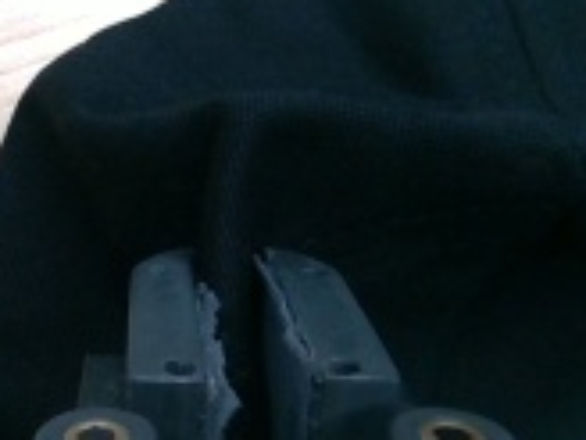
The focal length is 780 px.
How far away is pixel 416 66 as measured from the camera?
16.3cm

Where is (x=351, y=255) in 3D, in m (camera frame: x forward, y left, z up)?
(0.145, -0.010, -0.007)

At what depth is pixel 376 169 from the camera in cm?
12.9

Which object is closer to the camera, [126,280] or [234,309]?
[234,309]

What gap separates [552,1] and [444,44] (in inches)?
1.16

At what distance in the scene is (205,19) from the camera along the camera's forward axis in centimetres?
15.8

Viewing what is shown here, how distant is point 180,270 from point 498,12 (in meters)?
0.098

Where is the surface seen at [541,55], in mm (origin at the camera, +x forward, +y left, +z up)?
(171, -49, 33)

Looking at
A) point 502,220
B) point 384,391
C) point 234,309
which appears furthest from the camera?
point 502,220

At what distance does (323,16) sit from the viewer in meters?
0.169

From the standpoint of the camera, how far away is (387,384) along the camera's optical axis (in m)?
0.081

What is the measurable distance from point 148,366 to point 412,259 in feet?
0.274

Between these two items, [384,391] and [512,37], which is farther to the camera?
[512,37]

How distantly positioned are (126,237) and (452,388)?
0.267ft

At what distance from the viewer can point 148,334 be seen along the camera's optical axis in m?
0.087

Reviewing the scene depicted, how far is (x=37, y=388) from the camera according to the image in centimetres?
12.7

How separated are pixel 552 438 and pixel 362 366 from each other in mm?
110

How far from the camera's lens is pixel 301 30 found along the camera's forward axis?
0.543 ft

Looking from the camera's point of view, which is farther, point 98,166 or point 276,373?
point 98,166

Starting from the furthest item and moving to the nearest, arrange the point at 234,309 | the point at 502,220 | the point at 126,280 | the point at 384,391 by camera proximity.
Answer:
1. the point at 502,220
2. the point at 126,280
3. the point at 234,309
4. the point at 384,391

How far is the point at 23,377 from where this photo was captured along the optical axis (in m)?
0.128

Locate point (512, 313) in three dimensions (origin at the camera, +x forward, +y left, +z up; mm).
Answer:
(177, -46, -20)

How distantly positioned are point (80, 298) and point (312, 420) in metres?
0.064
